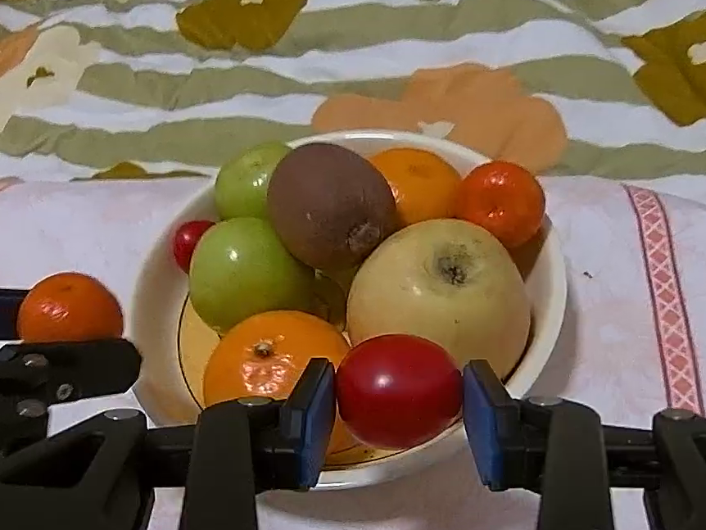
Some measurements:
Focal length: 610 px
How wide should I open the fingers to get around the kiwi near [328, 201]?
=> The breadth of the kiwi near [328, 201] is about 5 cm.
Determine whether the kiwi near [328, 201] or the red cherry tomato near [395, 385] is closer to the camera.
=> Between the kiwi near [328, 201] and the red cherry tomato near [395, 385], the one closer to the camera is the red cherry tomato.
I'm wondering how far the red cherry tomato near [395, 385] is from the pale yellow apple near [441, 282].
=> The vector from the pale yellow apple near [441, 282] to the red cherry tomato near [395, 385] has a length of 8 cm.
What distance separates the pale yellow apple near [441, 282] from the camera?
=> The depth of the pale yellow apple near [441, 282] is 22 cm.
